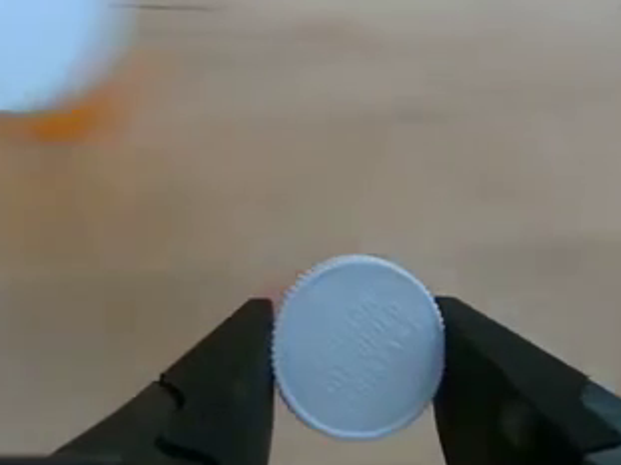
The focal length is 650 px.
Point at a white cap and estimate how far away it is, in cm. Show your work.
Pixel: (360, 342)
Endpoints: (352, 437), (364, 256)
Apparent size = sqrt((364 - 352)^2 + (437 - 256)^2) = 181 px
Physical size: about 2.7 cm
Depth = focal length * physical size / apparent size = 650 * 2.7 / 181 = 9.7 cm
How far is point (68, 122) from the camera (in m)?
0.192
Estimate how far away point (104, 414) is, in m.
0.190
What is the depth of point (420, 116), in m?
0.218
